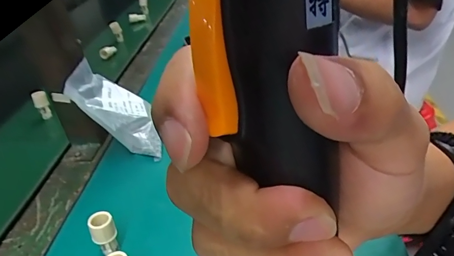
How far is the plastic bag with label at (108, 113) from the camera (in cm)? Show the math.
Endpoints: (69, 75), (161, 154)
Real span ≈ 14.5 cm
Apparent span = √((161 - 69)² + (154 - 75)²) = 121 px
Focal length ≈ 380 px
Distance = focal length · real span / apparent span = 380 · 14.5 / 121 = 45.5 cm
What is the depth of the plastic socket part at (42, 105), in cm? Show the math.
Endpoints: (36, 91), (47, 119)
Real span ≈ 4.6 cm
Apparent span = √((47 - 36)² + (119 - 91)²) = 30 px
Distance = focal length · real span / apparent span = 380 · 4.6 / 30 = 58.3 cm
